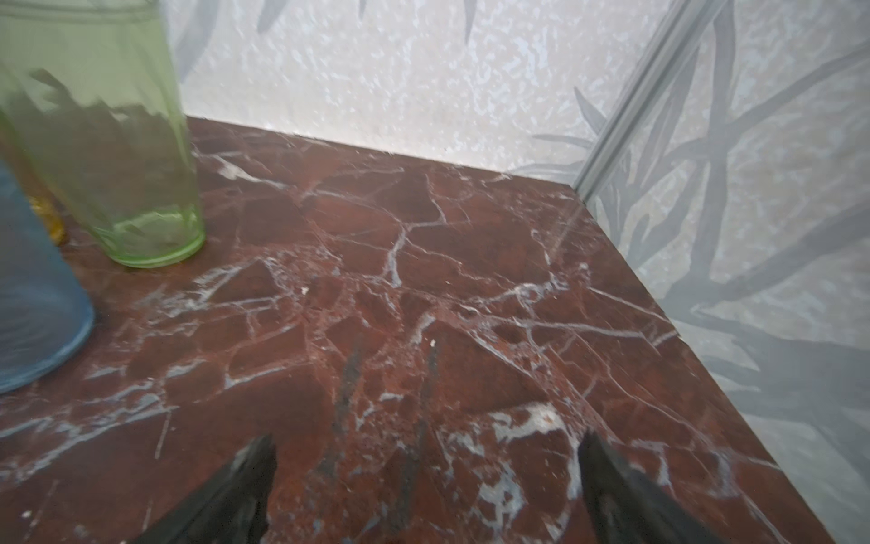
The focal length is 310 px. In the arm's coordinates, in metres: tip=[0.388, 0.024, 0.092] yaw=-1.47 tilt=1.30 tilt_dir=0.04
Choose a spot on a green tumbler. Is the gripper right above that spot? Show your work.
Green tumbler: pixel (89, 87)
Spot straight below the gripper: (385, 517)
Offset right in the picture: about -0.158 m
Offset up in the picture: about 0.123 m
Picture right, in the arm's axes = (cos(yaw), sin(yaw)) = (cos(-1.47), sin(-1.47)) = (0.101, -0.995)
Picture up, in the arm's axes = (-sin(yaw), cos(yaw)) = (0.995, 0.101)
Move = offset right * picture right + offset up * picture up = -0.158 * (0.101, -0.995) + 0.123 * (0.995, 0.101) = (0.106, 0.170) m
New position = tip + move = (0.388, 0.024) + (0.106, 0.170) = (0.494, 0.194) m
Length of the move = sqrt(0.106^2 + 0.170^2) = 0.200 m
Lined up (within 0.02 m)? 0.200 >= 0.02, so no
